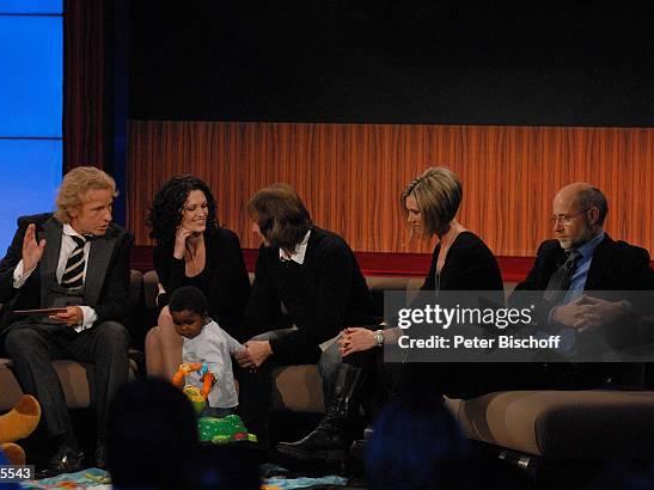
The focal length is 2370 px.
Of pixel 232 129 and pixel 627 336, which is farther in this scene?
pixel 232 129

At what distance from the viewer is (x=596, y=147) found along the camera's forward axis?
14311 millimetres

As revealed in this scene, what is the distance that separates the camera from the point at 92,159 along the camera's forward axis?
12.9 m

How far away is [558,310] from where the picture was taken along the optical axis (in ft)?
24.3

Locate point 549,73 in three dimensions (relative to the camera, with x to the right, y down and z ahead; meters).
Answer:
(1.36, -1.05, 14.46)

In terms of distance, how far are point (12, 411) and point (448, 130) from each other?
7144mm

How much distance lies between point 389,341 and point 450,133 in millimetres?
6479

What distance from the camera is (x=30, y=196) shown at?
13103mm

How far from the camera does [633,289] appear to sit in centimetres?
742

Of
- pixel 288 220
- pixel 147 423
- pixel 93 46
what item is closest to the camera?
pixel 147 423

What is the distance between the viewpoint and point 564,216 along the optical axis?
7.76 m

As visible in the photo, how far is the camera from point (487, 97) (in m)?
14.5

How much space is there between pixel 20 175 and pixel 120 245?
4.33m

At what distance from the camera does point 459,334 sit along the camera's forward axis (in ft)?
24.9

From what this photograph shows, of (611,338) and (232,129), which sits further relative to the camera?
(232,129)

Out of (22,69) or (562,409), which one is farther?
(22,69)

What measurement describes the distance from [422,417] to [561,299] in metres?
5.03

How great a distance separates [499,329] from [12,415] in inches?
62.2

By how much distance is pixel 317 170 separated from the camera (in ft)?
47.6

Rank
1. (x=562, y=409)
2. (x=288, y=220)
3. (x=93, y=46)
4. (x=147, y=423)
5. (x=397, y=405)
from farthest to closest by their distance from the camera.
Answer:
(x=93, y=46), (x=288, y=220), (x=562, y=409), (x=397, y=405), (x=147, y=423)

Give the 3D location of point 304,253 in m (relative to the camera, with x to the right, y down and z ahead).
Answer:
(-0.08, 0.03, 8.59)

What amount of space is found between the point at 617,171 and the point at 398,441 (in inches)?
460

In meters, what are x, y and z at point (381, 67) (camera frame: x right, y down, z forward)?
(0.34, -1.09, 14.54)
